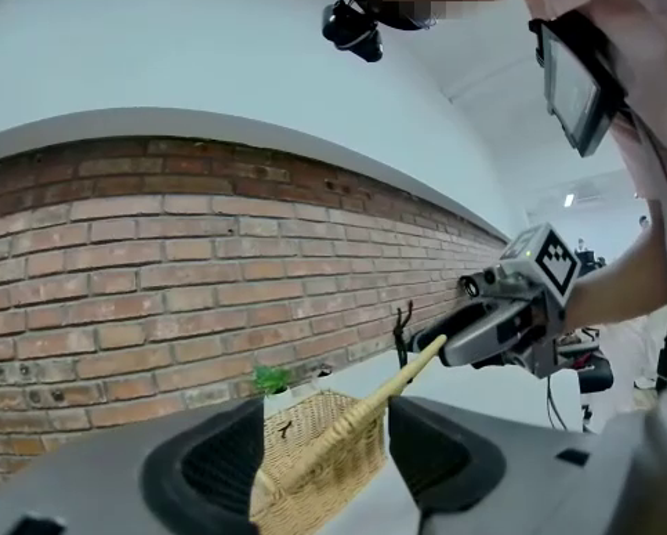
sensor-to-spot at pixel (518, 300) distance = 17 cm
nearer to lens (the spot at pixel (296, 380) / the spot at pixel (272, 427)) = The spot at pixel (272, 427)
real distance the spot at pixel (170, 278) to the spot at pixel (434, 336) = 52 cm
